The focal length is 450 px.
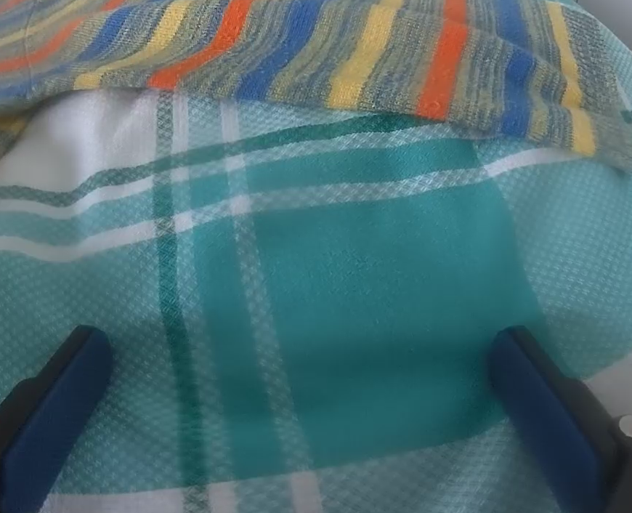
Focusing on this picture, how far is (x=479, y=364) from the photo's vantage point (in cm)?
9.3

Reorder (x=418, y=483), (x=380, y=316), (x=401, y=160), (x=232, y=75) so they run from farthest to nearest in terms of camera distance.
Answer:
1. (x=232, y=75)
2. (x=401, y=160)
3. (x=380, y=316)
4. (x=418, y=483)

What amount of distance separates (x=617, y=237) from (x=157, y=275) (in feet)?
0.400

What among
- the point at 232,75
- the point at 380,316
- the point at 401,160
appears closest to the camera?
the point at 380,316

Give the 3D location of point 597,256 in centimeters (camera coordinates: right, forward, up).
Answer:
(7.5, 10.2, -0.2)

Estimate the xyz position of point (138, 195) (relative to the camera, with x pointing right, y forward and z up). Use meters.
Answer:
(-0.049, 0.115, 0.016)

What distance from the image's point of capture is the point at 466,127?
0.125 metres

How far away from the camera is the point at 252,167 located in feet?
0.393

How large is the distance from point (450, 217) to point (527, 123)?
49mm

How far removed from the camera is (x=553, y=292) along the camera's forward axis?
99 millimetres

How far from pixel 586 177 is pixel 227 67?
4.86 inches

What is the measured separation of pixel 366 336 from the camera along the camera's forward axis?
96mm

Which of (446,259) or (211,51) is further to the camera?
(211,51)

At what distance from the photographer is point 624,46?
0.571ft

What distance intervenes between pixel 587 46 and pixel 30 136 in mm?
238

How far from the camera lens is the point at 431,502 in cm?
7.5

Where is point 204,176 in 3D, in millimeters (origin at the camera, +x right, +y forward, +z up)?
(-31, 119, 22)

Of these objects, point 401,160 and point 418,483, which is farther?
point 401,160

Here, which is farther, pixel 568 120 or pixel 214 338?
pixel 568 120

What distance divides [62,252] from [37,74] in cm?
9.9

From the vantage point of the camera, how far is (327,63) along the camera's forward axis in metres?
0.140

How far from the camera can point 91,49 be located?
154 millimetres
